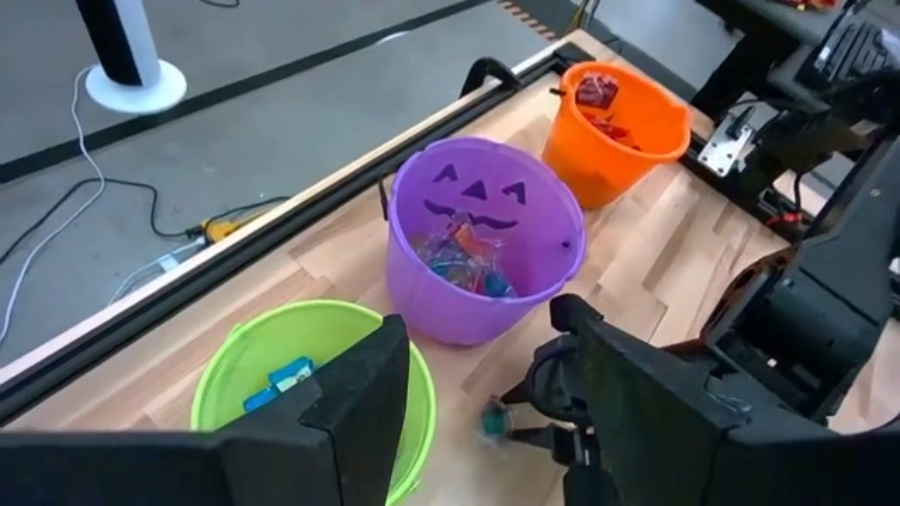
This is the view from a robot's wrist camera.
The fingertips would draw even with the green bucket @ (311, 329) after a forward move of 8.1 inches.
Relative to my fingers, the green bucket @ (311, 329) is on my left.
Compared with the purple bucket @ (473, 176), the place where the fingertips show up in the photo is lower.
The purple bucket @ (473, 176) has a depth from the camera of 18.4 inches.
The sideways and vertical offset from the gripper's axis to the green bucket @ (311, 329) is 4.6 inches left and 4.4 inches down.
